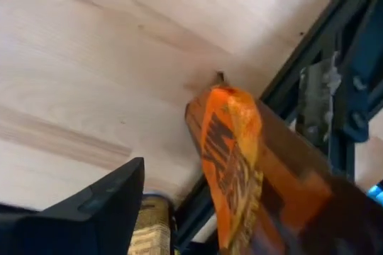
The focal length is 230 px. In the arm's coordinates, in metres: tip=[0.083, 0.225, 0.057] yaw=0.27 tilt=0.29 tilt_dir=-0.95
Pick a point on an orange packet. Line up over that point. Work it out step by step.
Orange packet: at (240, 162)
Going straight down, the gripper lands at: (189, 105)
Gap right in the picture ≈ 0.014 m
Gap up in the picture ≈ 0.009 m, after correcting for the viewing angle (in raw pixels, the point is below the landing spot)
Picture right, in the arm's axes = (cos(yaw), sin(yaw)) = (cos(0.27), sin(0.27)) = (0.964, 0.267)
Picture up, in the arm's axes = (-sin(yaw), cos(yaw)) = (-0.267, 0.964)
Move = gap right · picture right + gap up · picture up = 0.014 · (0.964, 0.267) + 0.009 · (-0.267, 0.964) = (0.011, 0.012) m
Target = tip + move = (0.083, 0.225) + (0.011, 0.012) = (0.094, 0.237) m
Distance to move = √(0.011² + 0.012²) = 0.016 m
Lined up before the move (within 0.02 m)? 0.016 < 0.02, so yes
